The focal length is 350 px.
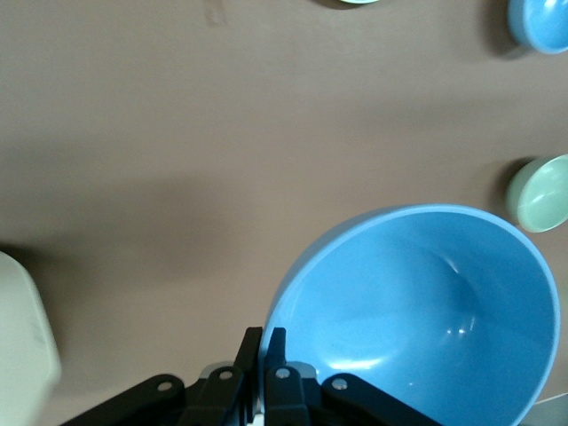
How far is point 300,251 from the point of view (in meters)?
0.54

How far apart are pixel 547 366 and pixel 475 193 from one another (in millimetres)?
504

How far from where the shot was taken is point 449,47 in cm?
48.7

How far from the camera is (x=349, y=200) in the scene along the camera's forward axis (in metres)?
0.53

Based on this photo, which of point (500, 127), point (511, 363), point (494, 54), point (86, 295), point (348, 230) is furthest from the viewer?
point (500, 127)

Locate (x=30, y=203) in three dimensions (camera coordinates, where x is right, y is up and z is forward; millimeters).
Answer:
(-314, 16, 417)

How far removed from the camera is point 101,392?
1.784 feet

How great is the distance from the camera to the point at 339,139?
0.49 metres

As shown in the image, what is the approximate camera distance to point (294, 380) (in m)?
0.11

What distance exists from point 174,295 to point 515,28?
0.62m

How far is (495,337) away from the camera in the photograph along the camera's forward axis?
170 mm

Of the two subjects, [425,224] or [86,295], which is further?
[86,295]

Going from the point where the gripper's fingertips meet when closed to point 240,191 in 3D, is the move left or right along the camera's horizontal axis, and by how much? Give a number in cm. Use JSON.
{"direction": "left", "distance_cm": 5.5}

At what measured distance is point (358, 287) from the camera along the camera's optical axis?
7.12 inches

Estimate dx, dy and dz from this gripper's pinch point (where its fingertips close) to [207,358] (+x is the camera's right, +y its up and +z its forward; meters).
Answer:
(-0.123, -0.176, 0.409)

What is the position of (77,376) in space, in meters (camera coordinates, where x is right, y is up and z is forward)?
(-0.320, -0.245, 0.522)

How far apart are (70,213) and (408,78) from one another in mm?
491

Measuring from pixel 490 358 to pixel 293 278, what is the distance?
0.378 ft

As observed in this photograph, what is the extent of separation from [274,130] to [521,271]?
364 mm

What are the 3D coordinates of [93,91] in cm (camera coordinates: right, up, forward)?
(-22.2, 14.4, 39.2)

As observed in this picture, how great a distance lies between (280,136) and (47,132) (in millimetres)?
279

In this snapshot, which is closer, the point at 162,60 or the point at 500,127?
the point at 162,60

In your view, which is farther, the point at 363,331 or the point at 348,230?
the point at 363,331

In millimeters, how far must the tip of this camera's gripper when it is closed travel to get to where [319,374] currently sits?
39

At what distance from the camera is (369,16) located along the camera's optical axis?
0.44 meters

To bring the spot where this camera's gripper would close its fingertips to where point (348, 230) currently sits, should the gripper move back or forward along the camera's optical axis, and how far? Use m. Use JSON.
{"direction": "back", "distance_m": 0.034}

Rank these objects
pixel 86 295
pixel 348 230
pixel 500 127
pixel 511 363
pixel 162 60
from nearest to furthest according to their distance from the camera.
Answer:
1. pixel 348 230
2. pixel 511 363
3. pixel 162 60
4. pixel 86 295
5. pixel 500 127
